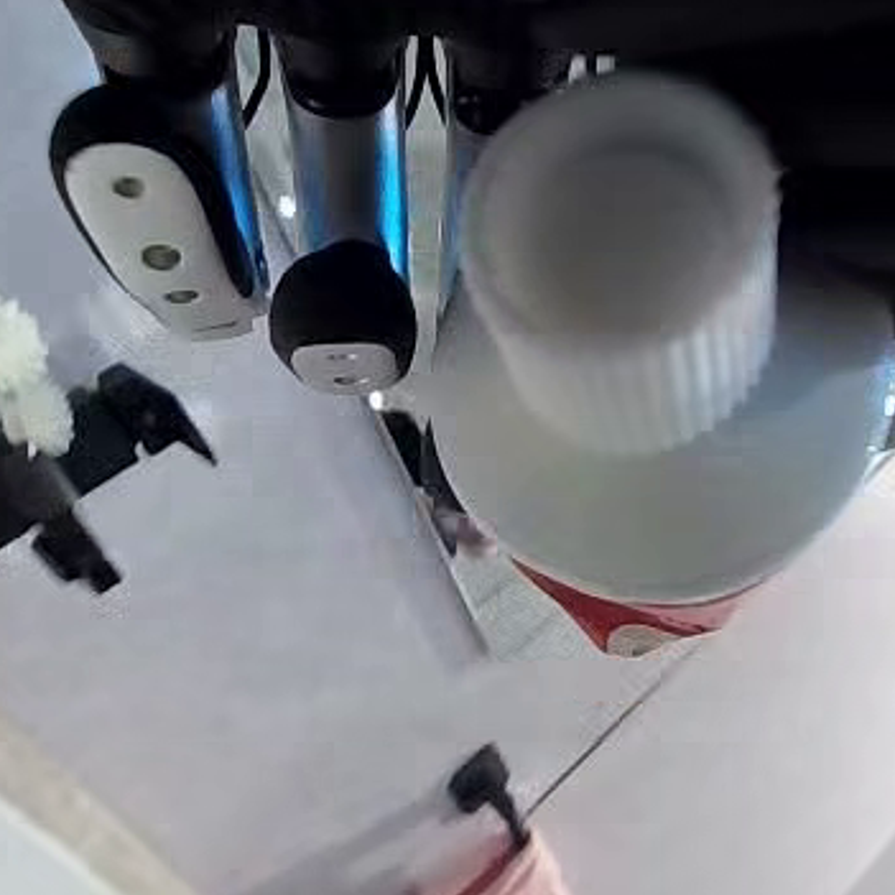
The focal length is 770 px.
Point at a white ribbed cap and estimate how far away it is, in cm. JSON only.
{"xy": [620, 261], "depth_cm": 5.7}
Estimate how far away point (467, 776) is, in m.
0.70
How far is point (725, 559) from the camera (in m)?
0.07
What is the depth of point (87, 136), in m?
0.09
